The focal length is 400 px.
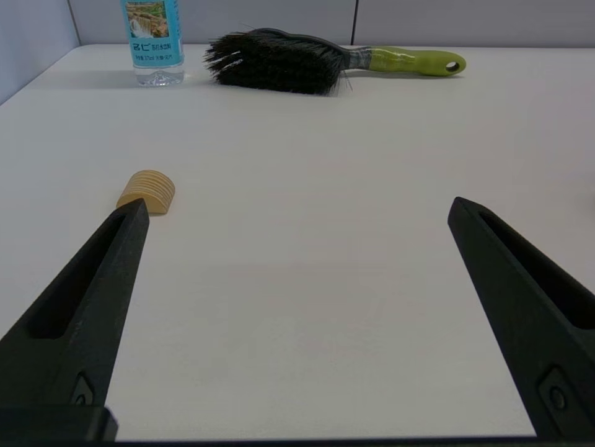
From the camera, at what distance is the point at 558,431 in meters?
0.077

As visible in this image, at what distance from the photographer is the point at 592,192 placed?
31.9cm

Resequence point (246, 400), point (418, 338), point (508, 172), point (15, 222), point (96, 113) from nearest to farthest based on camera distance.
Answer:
point (246, 400) < point (418, 338) < point (15, 222) < point (508, 172) < point (96, 113)

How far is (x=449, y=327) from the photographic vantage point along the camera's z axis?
0.707 ft

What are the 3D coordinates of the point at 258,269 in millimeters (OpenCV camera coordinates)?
(-24, 28, 242)

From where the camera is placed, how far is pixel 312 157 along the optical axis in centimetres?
34.5

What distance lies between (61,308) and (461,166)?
0.328 m

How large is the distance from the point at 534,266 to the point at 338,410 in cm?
11.8

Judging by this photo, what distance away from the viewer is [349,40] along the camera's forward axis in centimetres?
59.6

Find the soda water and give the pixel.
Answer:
(154, 38)

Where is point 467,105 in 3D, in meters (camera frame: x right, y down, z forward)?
(0.181, -0.126, 0.438)

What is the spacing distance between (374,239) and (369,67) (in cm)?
30.1

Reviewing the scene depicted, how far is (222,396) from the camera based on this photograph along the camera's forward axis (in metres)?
0.180

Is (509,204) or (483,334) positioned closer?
(483,334)

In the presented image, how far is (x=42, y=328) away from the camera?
0.239ft

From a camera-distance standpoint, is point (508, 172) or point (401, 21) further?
point (401, 21)

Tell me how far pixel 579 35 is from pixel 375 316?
62.5cm

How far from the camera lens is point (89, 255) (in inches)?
3.57
